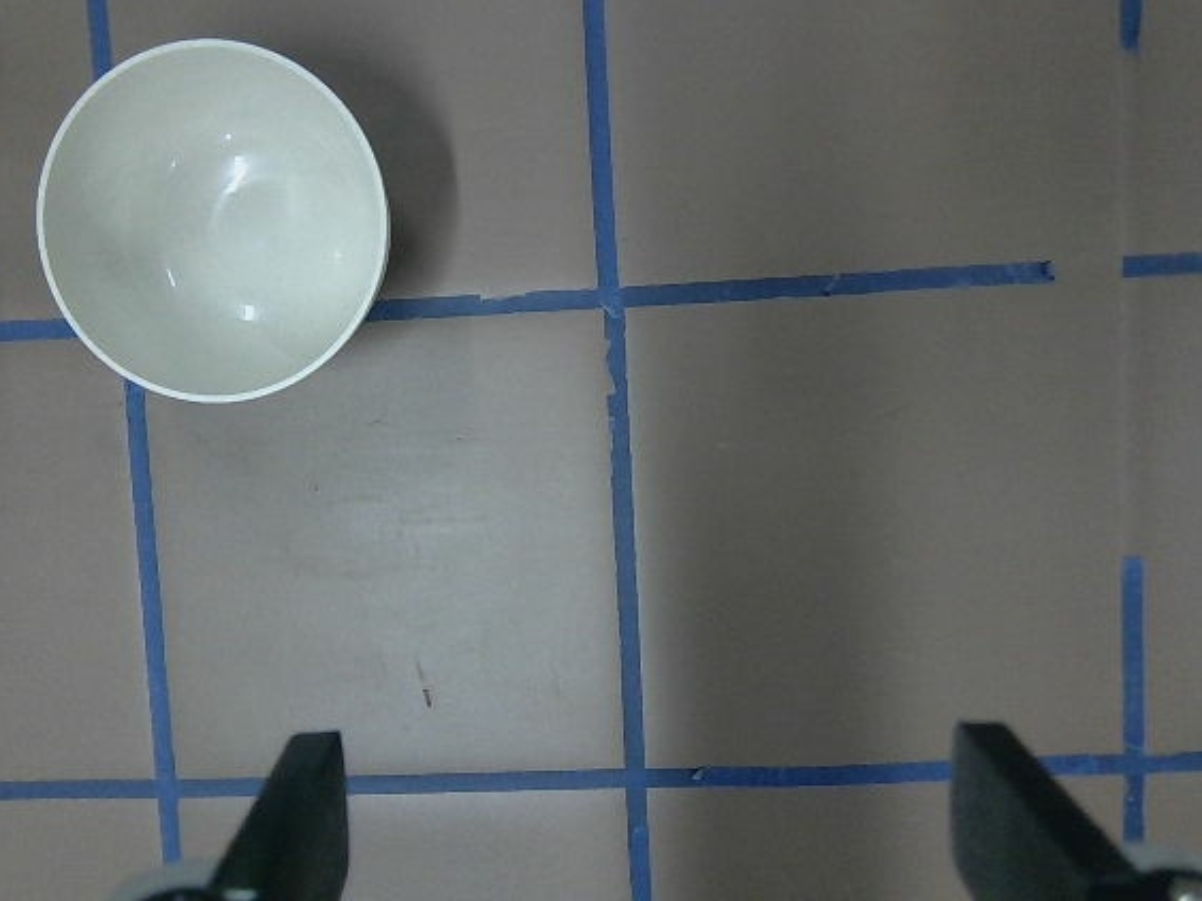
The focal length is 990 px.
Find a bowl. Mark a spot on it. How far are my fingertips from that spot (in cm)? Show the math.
Where the fingertips would meet: at (641, 746), depth ≈ 16.0 cm
Bowl: at (214, 208), depth ≈ 47.6 cm
Forward = object depth − fingertip depth = 47.6 − 16.0 = 31.6 cm
Right of the fingertips ≈ -18.3 cm
Down from the fingertips ≈ -14.5 cm
Straight-line distance = √(forward² + right² + down²) = √(31.6² + (-18.3)² + (-14.5)²) = 39.3 cm
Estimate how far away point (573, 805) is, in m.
0.50
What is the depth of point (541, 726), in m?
0.49
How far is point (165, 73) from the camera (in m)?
0.42
